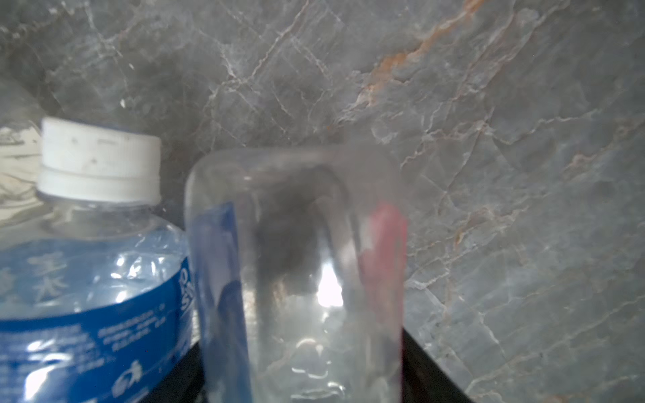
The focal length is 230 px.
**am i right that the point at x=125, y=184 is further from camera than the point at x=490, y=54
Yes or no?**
No

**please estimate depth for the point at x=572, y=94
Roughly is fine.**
11 cm

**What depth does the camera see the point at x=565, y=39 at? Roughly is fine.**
11 cm

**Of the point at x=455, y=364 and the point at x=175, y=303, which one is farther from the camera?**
The point at x=455, y=364

